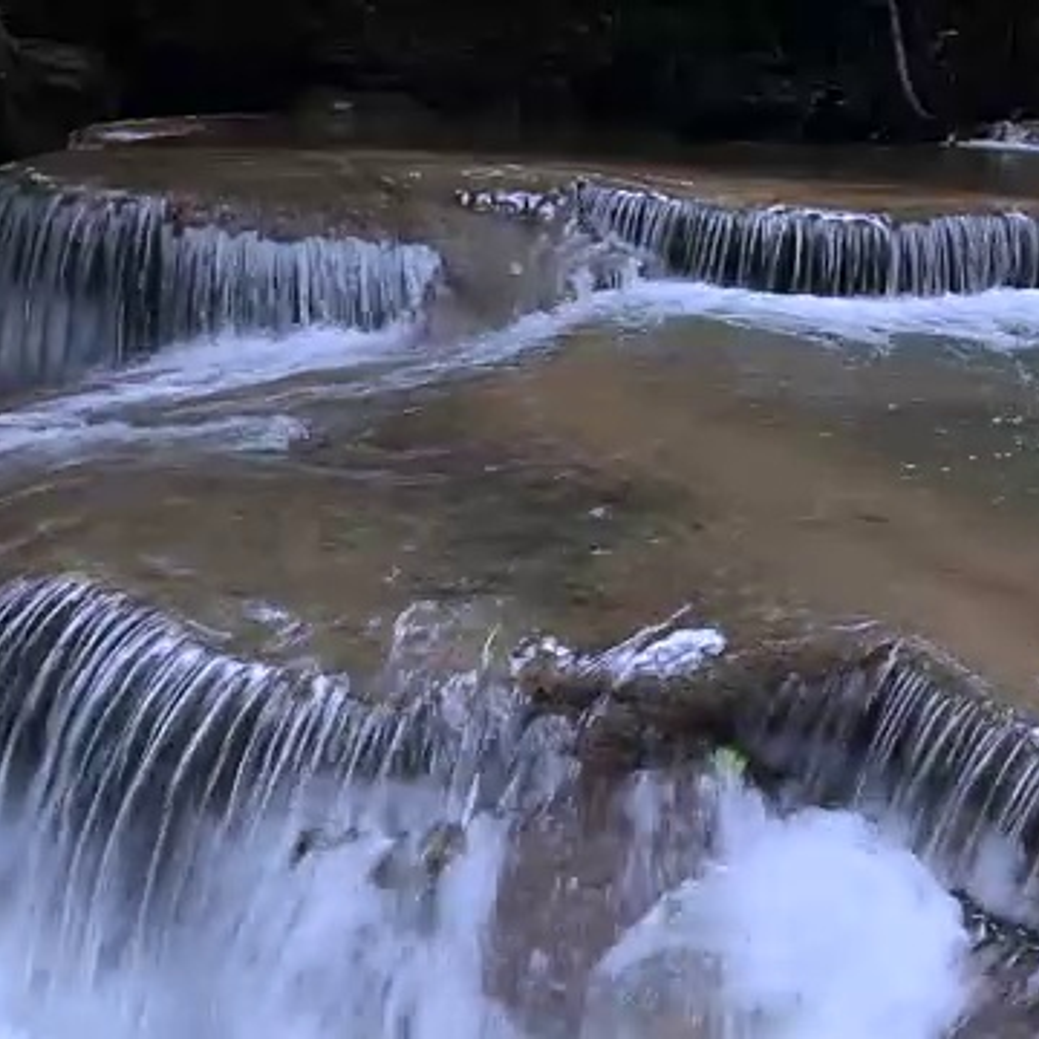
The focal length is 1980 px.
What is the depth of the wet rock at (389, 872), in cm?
389.9
